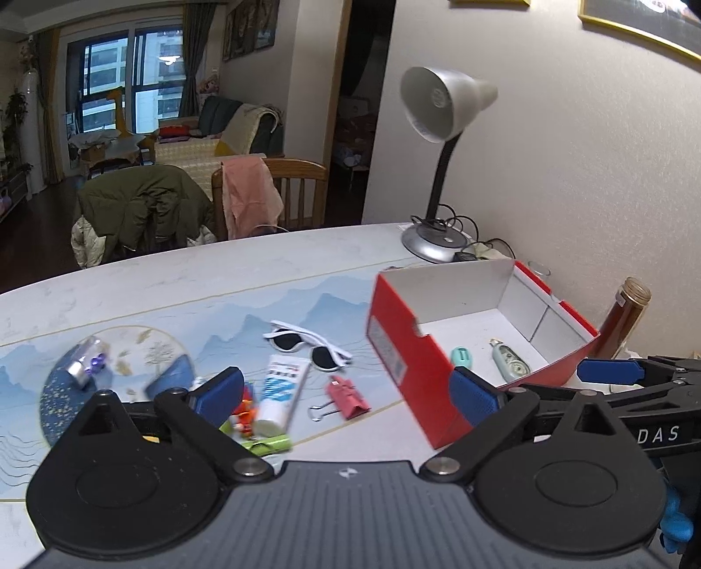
Q1. Suppose the silver desk lamp near (441, 101) and the white tube near (285, 372) swapped positions. From the camera's view, which side of the silver desk lamp near (441, 101) would the white tube near (285, 372) sit on, left or right?
A1. right

Q2. To keep a tool well away from the silver desk lamp near (441, 101), on which side of the white tube near (285, 372) should it wait, left or right in the image?
A2. left

